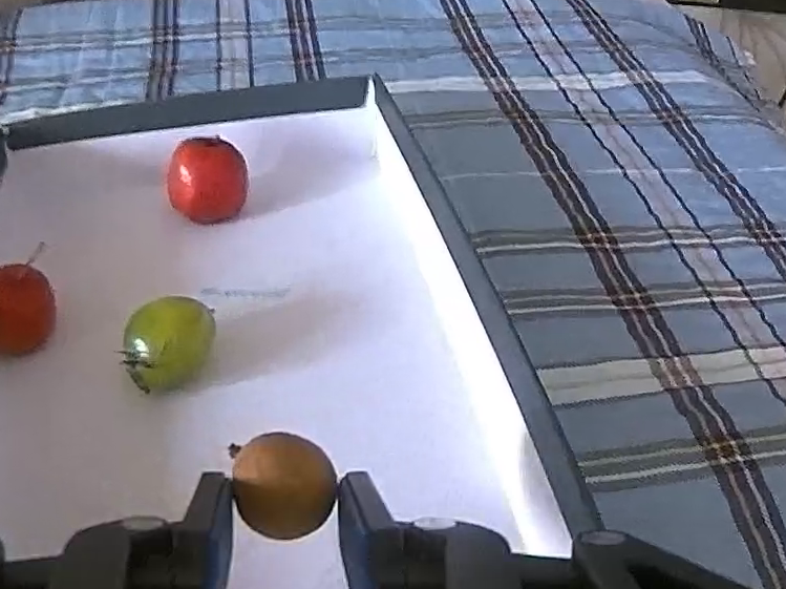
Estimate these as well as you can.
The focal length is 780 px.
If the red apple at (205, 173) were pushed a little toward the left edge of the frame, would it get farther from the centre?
yes
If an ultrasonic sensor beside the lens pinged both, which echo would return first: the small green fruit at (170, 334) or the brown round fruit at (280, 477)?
the brown round fruit
